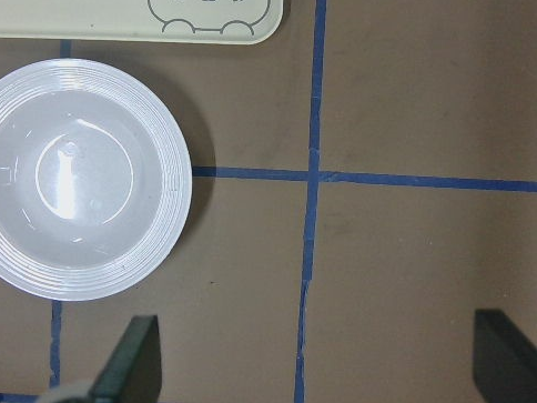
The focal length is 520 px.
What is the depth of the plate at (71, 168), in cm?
47.9
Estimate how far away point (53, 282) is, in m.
0.48
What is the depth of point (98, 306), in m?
0.51
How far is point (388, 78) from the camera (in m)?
0.50
